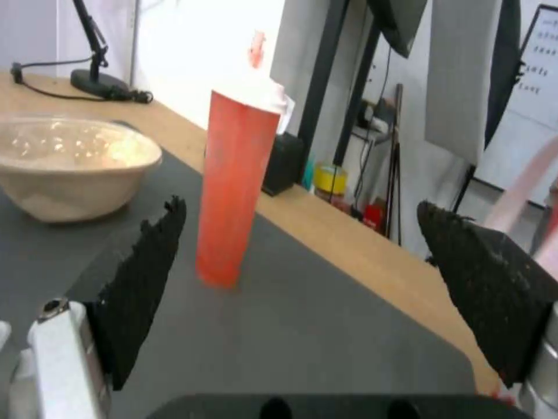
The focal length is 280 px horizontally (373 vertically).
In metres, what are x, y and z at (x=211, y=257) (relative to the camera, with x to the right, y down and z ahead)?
(-0.081, 0.043, 0.338)

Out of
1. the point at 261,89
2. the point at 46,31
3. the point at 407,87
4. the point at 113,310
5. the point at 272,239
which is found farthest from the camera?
the point at 407,87

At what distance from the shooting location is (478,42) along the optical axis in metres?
1.244

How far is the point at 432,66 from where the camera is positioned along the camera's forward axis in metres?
1.591

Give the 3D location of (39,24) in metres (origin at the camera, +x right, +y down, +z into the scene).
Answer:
(-0.900, -0.518, 1.050)

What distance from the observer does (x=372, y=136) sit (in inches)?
69.36

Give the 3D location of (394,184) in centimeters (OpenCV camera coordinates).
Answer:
(101.4, -16.1, 250.3)

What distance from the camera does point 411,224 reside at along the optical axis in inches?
102.79

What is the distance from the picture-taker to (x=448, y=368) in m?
0.413

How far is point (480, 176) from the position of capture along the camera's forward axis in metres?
2.129

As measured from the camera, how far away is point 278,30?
72.9 centimetres

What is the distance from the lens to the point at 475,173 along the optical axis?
6.997 ft

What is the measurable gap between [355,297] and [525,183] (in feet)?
0.902

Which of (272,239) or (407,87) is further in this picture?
(407,87)

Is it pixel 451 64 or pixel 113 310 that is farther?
pixel 451 64

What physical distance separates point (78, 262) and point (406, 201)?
8.724ft

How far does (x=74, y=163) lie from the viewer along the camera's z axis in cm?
41.5

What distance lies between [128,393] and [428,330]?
440 mm

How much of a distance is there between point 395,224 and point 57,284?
270.0 centimetres

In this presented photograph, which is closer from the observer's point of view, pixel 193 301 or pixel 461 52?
pixel 193 301

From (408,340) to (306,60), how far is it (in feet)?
2.206

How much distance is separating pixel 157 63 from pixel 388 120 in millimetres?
1870

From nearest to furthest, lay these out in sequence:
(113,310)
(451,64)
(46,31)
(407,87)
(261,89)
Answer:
(113,310) < (261,89) < (46,31) < (451,64) < (407,87)
